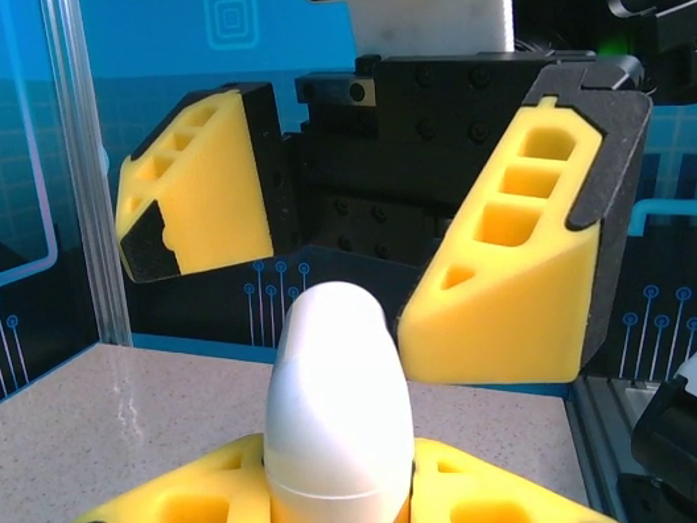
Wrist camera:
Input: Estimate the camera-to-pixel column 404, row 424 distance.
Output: 0.069 m
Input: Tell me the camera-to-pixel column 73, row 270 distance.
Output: 0.796 m
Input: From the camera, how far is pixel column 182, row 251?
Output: 0.146 m
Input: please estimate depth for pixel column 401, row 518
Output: 0.068 m
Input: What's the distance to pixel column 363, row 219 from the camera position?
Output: 0.183 m
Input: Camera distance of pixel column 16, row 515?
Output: 0.457 m
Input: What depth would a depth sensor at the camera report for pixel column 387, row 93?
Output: 0.156 m
